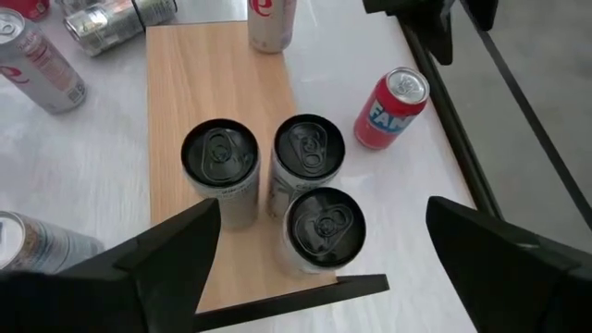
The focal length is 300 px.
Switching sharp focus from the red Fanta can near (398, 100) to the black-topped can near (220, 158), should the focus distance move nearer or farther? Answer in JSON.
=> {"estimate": "nearer"}
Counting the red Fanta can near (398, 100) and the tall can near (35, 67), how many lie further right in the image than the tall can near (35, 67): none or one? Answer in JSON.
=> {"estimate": "one"}
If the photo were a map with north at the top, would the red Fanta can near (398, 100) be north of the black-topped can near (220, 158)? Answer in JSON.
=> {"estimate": "yes"}
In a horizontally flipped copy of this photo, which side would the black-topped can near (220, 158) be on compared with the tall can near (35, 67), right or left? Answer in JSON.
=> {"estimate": "left"}
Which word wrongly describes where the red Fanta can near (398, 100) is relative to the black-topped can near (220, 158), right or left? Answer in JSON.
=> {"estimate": "left"}
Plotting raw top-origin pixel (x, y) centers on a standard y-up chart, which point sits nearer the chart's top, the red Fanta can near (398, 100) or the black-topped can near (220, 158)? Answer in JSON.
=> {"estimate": "the black-topped can"}
